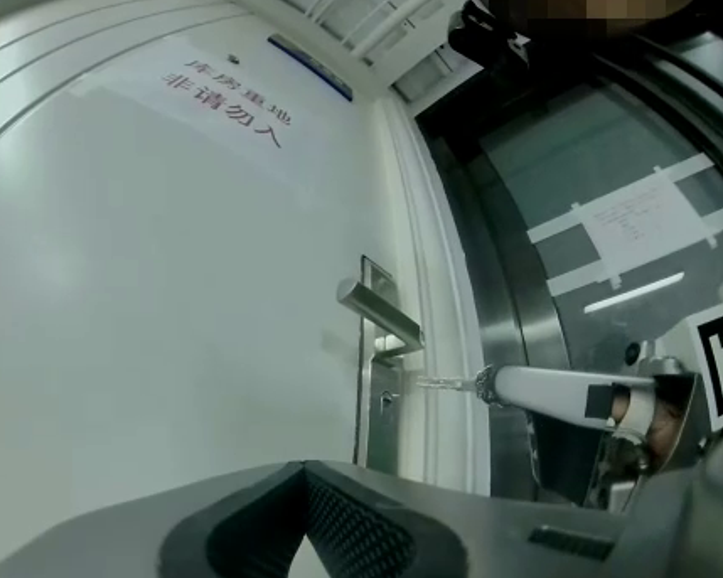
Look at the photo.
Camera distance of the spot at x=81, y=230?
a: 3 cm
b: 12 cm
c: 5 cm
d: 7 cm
b
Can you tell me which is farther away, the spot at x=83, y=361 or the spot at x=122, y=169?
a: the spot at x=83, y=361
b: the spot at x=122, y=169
b
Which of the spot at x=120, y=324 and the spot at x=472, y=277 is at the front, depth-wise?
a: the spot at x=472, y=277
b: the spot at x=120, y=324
b
